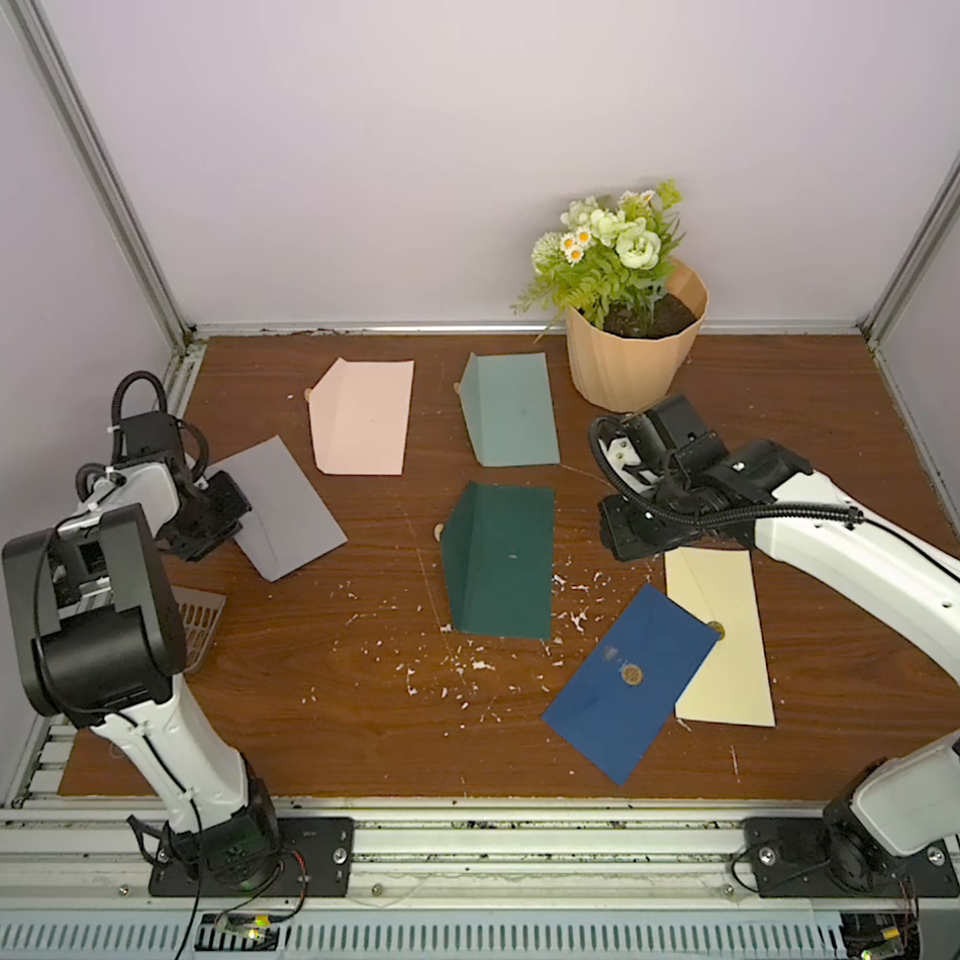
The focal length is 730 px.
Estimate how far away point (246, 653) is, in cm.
89.9
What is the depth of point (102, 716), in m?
0.52
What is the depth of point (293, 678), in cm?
87.6
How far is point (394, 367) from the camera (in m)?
1.20
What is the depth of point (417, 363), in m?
1.20
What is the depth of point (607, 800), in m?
0.79
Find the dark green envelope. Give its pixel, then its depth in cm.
(498, 537), 99.9 cm
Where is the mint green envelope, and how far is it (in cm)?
(508, 399), 113.6 cm
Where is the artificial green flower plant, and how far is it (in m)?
(605, 262), 0.900 m
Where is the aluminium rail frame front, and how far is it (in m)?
(409, 857), 0.766 m
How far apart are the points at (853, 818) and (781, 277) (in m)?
0.79
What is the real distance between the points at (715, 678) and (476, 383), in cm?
54.2
